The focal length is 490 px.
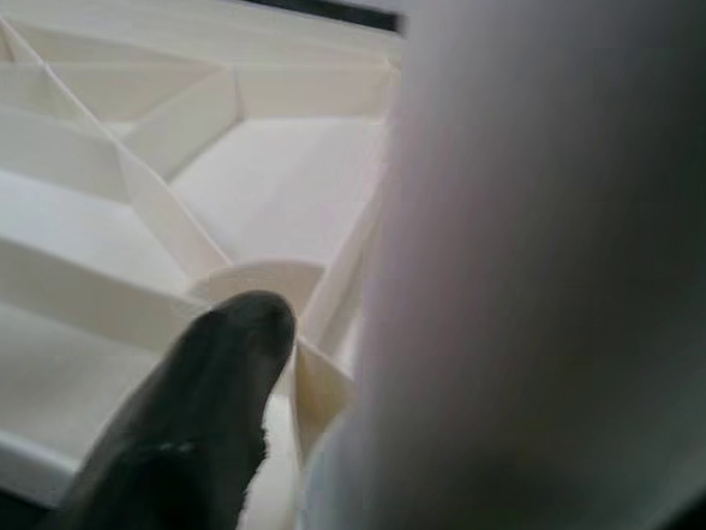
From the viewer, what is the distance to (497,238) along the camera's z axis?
0.198 feet

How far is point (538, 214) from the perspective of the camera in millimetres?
74

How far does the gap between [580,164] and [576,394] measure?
0.033m

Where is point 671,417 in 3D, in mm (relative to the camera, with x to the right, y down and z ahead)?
(40, 19, 61)

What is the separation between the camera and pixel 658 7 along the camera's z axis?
0.215 feet

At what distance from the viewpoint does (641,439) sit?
8.8 centimetres

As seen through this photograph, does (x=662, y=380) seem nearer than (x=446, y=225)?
Yes

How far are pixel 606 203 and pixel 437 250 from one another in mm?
30

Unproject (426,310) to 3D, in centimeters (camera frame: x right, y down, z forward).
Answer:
(1.1, 0.7, 7.4)

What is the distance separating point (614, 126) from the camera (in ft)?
0.215

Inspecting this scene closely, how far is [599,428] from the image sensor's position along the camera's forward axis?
66 mm

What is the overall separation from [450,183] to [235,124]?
0.596ft

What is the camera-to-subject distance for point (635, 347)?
0.052m

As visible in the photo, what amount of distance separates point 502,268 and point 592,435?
1.15 inches

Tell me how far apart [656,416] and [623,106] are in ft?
0.138

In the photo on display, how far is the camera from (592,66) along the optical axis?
0.271ft

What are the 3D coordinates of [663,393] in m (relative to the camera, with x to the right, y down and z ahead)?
(0.037, 0.015, 0.057)

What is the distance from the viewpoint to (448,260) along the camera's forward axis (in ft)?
0.238

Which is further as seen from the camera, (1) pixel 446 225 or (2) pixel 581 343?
(1) pixel 446 225

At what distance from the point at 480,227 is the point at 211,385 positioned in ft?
0.141
